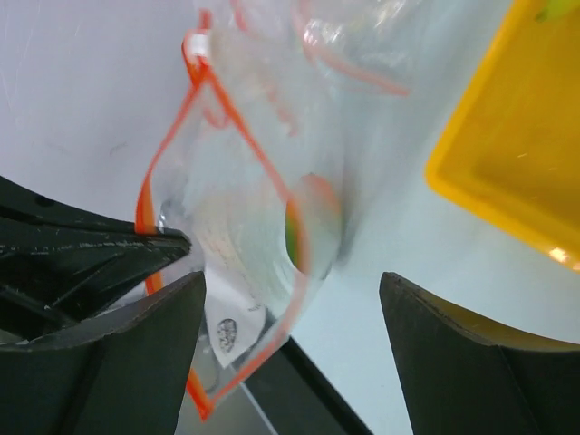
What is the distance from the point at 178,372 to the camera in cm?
11.8

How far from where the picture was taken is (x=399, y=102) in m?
0.389

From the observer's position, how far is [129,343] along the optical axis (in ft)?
0.282

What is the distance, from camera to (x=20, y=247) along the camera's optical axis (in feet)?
0.611

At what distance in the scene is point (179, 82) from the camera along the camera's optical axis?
2.247 ft

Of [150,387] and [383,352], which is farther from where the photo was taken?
[383,352]

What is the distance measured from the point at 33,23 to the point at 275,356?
0.599 metres

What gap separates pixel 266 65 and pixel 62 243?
38.3 cm

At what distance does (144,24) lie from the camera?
1.949ft

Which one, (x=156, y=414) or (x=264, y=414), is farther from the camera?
(x=264, y=414)

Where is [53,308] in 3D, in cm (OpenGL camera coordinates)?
(-14.3, -5.4, -20.9)

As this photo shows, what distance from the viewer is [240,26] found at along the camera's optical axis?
0.524m

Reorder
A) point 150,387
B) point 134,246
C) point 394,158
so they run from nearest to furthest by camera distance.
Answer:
point 150,387, point 134,246, point 394,158

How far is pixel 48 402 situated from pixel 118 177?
73.3 centimetres

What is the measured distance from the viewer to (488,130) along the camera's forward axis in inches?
12.54

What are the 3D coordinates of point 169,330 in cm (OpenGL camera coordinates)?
(-3.9, -3.5, -11.0)

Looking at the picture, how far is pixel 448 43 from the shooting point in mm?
348

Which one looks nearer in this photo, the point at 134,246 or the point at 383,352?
the point at 134,246

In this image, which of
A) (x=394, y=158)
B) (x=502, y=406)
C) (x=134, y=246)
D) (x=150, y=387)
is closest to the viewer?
(x=502, y=406)

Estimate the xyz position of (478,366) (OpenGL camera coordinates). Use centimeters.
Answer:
(4.0, -3.3, -7.8)

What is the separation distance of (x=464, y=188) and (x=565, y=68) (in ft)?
0.392

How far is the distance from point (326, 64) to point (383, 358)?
367 mm

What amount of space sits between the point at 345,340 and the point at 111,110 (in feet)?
1.817
